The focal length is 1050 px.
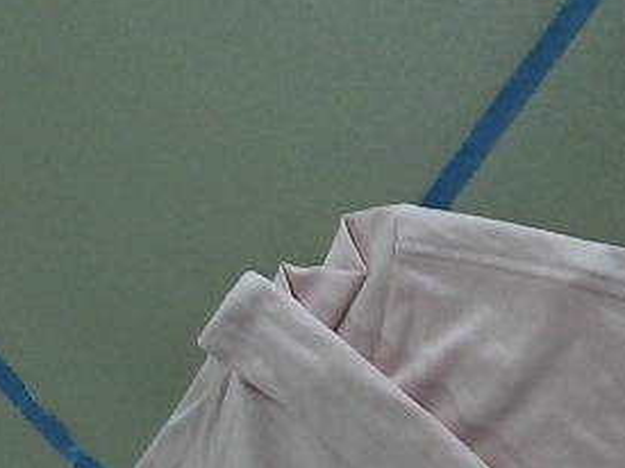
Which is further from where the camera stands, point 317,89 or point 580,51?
point 317,89

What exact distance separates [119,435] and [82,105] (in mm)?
124

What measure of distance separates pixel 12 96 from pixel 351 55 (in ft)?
0.483

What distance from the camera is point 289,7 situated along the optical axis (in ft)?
1.204

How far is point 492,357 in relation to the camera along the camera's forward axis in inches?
12.16

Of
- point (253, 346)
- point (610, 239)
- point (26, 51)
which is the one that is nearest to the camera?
point (610, 239)

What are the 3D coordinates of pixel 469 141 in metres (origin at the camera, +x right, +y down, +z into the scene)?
(0.048, -0.028, 0.325)

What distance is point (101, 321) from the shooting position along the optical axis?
0.382 meters

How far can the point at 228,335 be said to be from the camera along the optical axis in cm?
35.5

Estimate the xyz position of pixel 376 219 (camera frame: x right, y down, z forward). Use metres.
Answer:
(0.020, -0.005, 0.335)

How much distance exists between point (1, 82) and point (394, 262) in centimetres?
18.8

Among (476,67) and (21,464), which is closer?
(476,67)

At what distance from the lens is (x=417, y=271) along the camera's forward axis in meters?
0.326

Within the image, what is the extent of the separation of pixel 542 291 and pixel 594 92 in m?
0.061

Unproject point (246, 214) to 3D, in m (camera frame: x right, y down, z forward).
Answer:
(-0.022, -0.006, 0.360)

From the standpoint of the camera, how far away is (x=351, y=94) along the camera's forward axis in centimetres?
34.8

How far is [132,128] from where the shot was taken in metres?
0.392

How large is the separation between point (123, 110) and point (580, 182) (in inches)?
6.85

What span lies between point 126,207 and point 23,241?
1.88 inches

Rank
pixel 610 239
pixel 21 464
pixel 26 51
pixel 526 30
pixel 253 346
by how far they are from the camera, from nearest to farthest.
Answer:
pixel 610 239
pixel 526 30
pixel 253 346
pixel 21 464
pixel 26 51

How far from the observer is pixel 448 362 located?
1.034ft

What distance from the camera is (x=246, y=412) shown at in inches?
13.59

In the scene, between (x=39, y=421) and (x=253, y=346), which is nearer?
(x=253, y=346)
